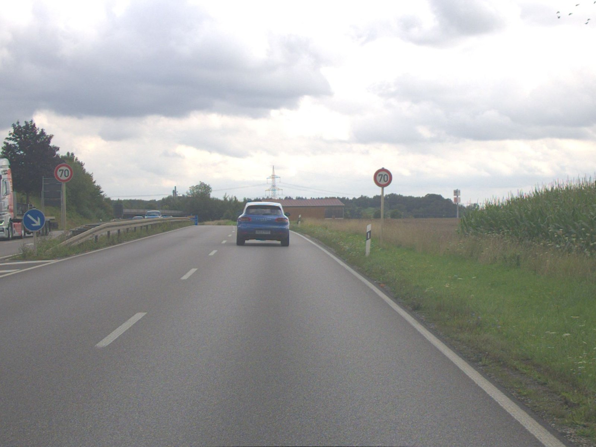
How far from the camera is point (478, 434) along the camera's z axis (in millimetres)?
8622

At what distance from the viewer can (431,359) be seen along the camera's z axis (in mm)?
12779

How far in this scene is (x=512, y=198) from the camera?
38311mm

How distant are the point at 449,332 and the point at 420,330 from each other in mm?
413

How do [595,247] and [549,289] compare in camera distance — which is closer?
[549,289]

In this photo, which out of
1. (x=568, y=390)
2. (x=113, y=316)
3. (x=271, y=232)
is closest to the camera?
(x=568, y=390)

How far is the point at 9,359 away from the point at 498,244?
2402 centimetres

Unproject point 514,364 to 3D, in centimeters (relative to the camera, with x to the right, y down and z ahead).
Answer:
(215, 139, 1269)

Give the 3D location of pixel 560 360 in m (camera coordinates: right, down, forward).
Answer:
(2.58, 1.34, 12.54)

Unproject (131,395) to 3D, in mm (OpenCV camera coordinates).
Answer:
(-1320, 1358, 10142)

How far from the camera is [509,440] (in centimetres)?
838

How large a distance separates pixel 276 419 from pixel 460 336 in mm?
6491

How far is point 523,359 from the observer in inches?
503

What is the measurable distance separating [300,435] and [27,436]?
1.80m

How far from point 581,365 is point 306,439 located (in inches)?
166

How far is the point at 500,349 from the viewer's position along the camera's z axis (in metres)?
13.5

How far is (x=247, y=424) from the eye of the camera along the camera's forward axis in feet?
29.2

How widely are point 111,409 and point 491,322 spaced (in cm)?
777

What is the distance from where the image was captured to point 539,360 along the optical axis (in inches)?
509

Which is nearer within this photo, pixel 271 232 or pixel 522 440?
pixel 522 440

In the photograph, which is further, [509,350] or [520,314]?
[520,314]

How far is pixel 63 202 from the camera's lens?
3498cm

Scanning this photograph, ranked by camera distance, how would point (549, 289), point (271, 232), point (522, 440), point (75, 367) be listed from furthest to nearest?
point (271, 232), point (549, 289), point (75, 367), point (522, 440)
